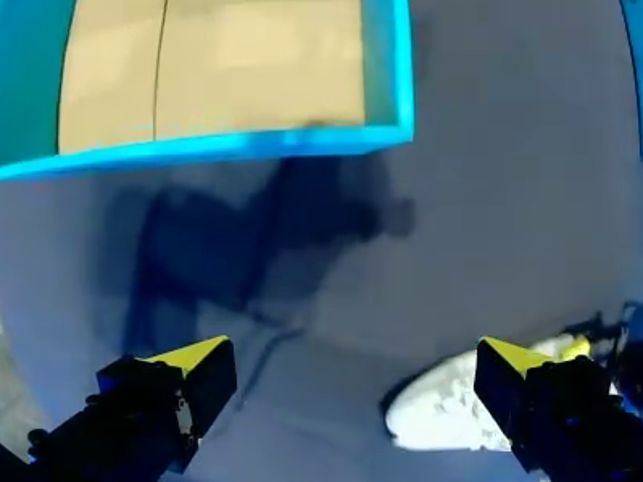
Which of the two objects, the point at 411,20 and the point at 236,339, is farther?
the point at 236,339

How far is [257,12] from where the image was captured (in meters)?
0.278

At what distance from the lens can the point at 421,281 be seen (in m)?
0.346

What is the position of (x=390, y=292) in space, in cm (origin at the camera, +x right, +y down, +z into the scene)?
(7.1, 5.4, 34.8)

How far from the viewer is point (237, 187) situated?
0.320m

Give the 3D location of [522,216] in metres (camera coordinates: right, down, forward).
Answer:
(0.223, -0.024, 0.332)

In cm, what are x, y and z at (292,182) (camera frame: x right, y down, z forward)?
(-2.8, -5.5, 32.1)

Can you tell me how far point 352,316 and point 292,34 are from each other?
0.292 meters

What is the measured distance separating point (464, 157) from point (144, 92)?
339mm

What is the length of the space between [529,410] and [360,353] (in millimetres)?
312

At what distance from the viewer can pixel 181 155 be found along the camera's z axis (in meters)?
0.184

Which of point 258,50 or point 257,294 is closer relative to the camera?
point 258,50

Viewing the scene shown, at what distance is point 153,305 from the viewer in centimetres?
34.9

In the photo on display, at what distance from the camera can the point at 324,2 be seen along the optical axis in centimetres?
27.7

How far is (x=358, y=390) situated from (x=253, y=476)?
0.756 ft

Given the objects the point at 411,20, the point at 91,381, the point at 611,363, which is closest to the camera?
the point at 411,20

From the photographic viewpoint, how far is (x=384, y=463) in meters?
0.409

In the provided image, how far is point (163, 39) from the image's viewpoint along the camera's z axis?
0.925 feet

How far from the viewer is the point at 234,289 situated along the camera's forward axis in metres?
0.345

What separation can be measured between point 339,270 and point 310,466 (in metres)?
0.301

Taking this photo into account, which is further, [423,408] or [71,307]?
[71,307]

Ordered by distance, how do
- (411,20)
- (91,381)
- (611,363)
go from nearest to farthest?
(411,20) < (611,363) < (91,381)

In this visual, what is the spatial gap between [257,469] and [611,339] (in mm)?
527
